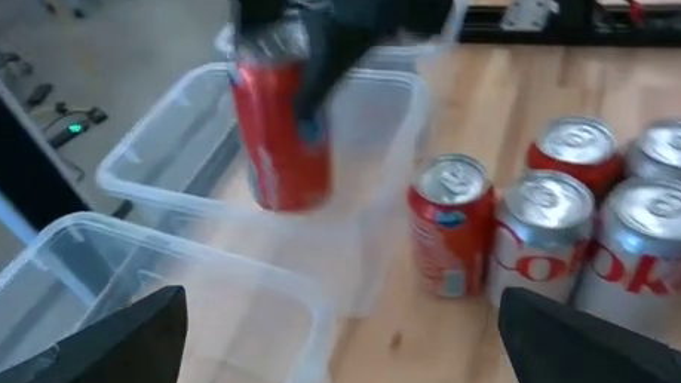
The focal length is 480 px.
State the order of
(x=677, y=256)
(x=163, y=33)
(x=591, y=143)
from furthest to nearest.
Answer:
(x=163, y=33), (x=591, y=143), (x=677, y=256)

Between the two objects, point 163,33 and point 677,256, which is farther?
point 163,33

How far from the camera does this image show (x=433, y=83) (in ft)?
2.21

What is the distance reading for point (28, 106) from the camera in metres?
2.67

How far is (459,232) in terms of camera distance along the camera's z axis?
14.21 inches

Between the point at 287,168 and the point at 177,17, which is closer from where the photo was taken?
the point at 287,168

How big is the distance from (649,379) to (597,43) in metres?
0.70

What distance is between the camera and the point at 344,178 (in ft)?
1.86

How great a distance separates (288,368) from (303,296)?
0.16 m

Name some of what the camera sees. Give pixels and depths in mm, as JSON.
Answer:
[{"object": "red strawberry soda can", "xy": [279, 128], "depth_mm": 302}]

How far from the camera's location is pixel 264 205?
0.34 m

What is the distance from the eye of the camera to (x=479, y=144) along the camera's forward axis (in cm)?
57.3

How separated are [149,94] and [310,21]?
2.55 m

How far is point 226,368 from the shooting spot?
1.363 feet

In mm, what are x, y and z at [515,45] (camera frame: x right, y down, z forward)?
(244, -204, 708)

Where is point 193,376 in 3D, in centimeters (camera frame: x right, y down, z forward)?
(-13.3, 16.7, 41.4)

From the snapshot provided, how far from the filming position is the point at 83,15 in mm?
3564

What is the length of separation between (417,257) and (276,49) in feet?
0.70
